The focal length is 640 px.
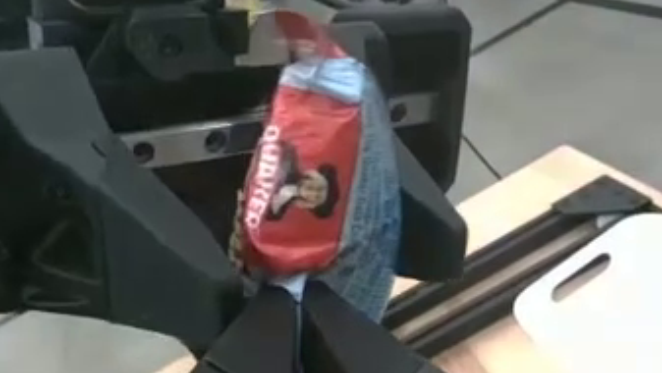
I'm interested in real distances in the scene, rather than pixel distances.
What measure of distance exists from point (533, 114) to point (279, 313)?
2.506 meters

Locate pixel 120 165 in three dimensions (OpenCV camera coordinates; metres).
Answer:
(-0.040, -0.004, 0.117)

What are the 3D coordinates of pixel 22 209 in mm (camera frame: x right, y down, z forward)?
(-69, 5, 134)

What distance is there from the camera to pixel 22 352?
2.531 m

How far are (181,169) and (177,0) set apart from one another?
0.049 m

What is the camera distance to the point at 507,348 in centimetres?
57.3

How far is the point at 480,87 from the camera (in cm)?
283.3

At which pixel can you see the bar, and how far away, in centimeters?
[319, 183], 10.5 centimeters

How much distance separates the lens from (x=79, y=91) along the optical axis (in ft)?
0.429

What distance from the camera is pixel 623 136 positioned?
7.108 feet

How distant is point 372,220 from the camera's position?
0.111 metres

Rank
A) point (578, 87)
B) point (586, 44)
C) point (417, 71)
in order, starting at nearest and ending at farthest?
point (417, 71) → point (578, 87) → point (586, 44)

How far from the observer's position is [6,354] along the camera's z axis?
258.3 centimetres

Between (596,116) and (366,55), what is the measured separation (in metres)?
2.324

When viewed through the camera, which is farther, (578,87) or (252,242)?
(578,87)

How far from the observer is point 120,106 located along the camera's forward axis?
0.540ft

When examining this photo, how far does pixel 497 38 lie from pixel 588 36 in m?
0.443

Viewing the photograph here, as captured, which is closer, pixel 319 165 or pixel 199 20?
pixel 319 165
